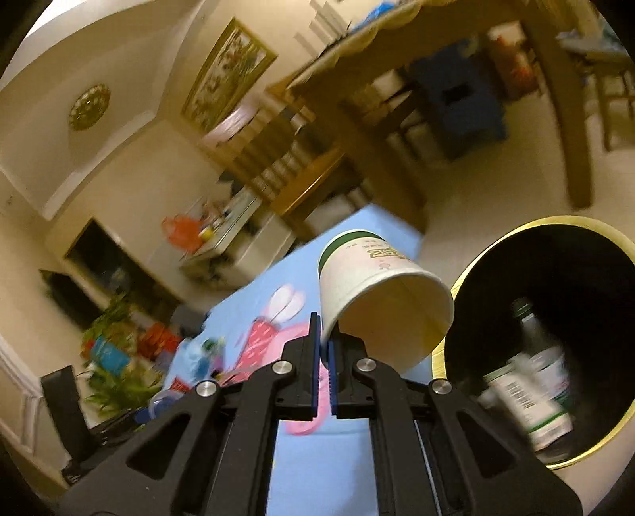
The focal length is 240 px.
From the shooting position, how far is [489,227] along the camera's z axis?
0.767 m

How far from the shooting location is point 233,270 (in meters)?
1.580

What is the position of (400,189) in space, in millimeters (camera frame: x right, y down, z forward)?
(292, -243, 840)

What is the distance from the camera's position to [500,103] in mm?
1158

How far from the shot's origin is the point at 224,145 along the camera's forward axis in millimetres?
1081

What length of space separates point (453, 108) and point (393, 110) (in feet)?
1.172

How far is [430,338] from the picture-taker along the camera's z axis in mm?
123

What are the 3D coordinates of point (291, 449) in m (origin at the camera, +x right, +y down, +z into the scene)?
(-0.028, 0.184, 0.177)

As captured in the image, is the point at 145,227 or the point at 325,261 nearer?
the point at 325,261

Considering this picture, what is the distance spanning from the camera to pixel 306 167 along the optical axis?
48.75 inches

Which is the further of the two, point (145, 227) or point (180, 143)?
point (180, 143)

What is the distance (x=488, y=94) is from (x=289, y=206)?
1.158m

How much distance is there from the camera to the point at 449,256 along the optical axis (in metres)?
0.831

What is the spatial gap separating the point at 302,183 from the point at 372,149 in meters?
0.344

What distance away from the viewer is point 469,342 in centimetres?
22.4

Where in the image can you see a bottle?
(550, 368)

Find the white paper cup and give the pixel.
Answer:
(377, 286)

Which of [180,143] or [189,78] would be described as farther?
[180,143]

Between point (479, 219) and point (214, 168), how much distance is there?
3.950 m
